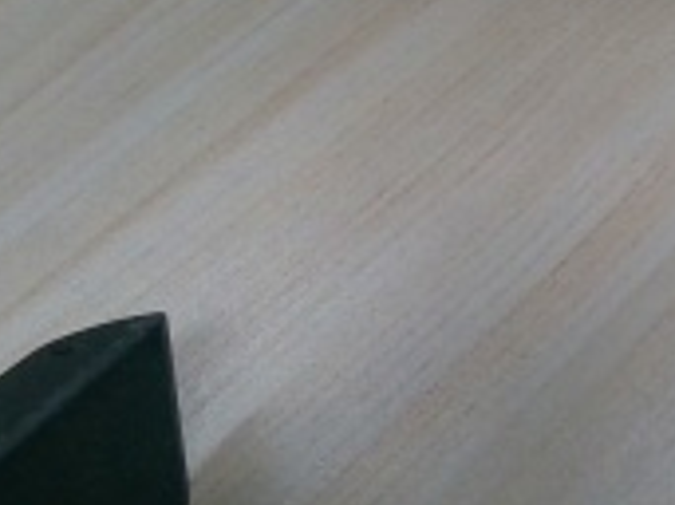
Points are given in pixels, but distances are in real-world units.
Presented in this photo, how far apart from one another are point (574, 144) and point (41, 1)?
88mm

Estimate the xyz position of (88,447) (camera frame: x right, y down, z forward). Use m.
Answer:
(-0.019, 0.016, 0.073)

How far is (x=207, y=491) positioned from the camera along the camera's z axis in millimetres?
105

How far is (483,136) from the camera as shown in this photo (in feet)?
0.402

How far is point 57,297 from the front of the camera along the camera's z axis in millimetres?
122

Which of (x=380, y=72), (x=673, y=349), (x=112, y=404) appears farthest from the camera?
(x=380, y=72)

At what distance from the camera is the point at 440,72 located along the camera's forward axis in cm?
12.9

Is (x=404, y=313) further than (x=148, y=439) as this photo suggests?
Yes

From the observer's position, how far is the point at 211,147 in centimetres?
13.0

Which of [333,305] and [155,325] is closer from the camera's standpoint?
[155,325]

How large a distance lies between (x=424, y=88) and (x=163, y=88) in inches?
1.53

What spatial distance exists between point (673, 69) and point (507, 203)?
0.113ft

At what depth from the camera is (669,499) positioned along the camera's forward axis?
9.3 centimetres

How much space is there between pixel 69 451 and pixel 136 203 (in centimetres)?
6.1

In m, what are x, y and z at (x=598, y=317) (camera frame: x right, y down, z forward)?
(0.033, 0.008, 0.106)

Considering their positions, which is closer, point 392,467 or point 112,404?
point 112,404

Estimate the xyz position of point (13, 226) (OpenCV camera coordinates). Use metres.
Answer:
(-0.043, -0.003, 0.129)

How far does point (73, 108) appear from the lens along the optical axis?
0.138 metres

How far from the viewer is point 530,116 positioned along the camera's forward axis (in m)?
0.123

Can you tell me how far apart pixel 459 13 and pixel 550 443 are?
70 mm

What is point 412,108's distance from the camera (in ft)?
0.418

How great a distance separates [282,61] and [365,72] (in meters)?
0.013

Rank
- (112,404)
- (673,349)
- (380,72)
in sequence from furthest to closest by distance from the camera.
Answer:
1. (380,72)
2. (673,349)
3. (112,404)
